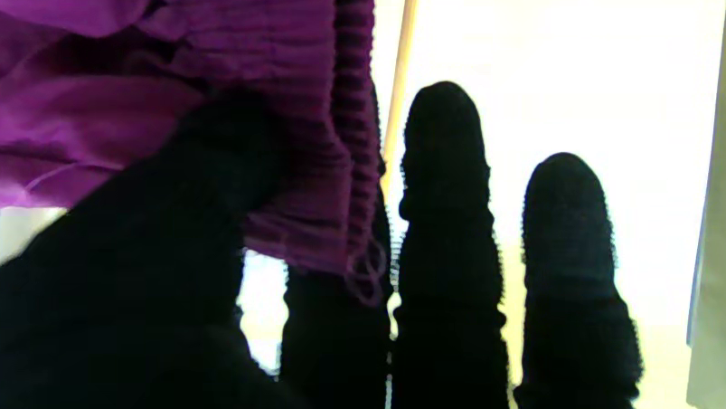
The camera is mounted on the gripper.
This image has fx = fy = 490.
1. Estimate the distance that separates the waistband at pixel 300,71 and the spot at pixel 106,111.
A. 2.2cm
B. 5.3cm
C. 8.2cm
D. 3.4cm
B
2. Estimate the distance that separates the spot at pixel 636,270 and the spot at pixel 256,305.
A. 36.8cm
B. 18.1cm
A
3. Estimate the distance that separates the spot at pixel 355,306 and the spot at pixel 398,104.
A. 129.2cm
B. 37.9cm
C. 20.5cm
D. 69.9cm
B
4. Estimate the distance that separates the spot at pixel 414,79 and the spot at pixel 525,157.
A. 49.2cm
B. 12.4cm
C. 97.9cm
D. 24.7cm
B
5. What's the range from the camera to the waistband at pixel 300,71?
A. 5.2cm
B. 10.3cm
B
